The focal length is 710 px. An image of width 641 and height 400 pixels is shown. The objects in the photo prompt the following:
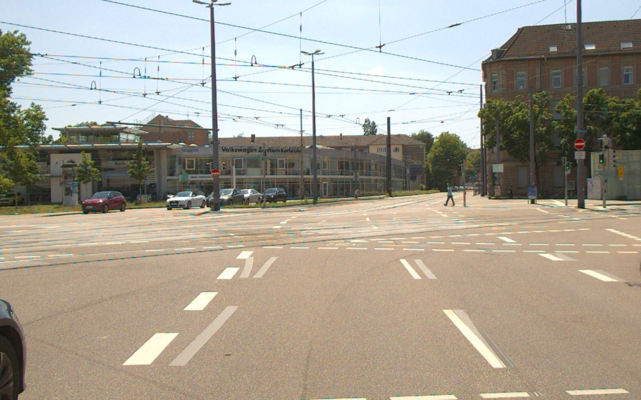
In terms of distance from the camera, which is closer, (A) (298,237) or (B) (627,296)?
(B) (627,296)

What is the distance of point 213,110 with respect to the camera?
1934 inches

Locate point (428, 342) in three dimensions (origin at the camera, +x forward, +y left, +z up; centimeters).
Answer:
(727, -110, -138)

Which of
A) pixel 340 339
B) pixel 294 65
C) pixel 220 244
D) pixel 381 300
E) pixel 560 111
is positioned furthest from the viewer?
pixel 560 111

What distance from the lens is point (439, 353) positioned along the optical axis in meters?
6.75

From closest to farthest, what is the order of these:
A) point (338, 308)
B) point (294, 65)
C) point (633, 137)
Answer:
1. point (338, 308)
2. point (294, 65)
3. point (633, 137)

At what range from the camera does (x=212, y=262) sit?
1443 cm

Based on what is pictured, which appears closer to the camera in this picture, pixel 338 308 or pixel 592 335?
pixel 592 335

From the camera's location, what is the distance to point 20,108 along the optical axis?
7177cm

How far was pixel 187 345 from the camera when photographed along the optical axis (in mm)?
7213

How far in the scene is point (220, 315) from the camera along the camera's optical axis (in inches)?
350

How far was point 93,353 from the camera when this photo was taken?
6.90 meters

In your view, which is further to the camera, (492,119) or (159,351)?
(492,119)

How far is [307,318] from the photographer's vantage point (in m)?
8.69

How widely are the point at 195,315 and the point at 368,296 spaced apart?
2697 millimetres

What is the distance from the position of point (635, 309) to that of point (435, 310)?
104 inches

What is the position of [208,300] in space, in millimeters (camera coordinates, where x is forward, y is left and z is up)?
(10012, 1564, -1332)

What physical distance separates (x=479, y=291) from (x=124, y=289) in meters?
5.39

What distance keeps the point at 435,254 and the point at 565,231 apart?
319 inches

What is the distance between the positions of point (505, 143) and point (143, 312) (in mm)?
71530

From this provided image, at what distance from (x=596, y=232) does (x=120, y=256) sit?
570 inches

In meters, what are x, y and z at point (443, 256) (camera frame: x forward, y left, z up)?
(15.43, -2.66, -1.17)

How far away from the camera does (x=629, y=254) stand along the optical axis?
16.0 m
